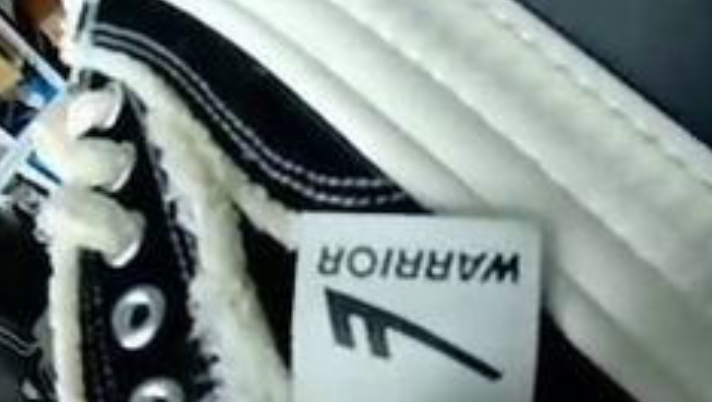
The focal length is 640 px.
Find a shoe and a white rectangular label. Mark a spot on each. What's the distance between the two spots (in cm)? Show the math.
Shoe: at (278, 53), depth ≈ 10.0 cm
White rectangular label: at (415, 318), depth ≈ 8.8 cm
Difference in the image plane ≈ 4.8 cm
Depth difference = 10.0 - 8.8 = 1.2 cm
Distance = √(difference in the image plane² + depth difference²) = √(4.8² + 1.2²) = 4.9 cm
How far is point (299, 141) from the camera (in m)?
0.100
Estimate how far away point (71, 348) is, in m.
0.101
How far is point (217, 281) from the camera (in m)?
0.100
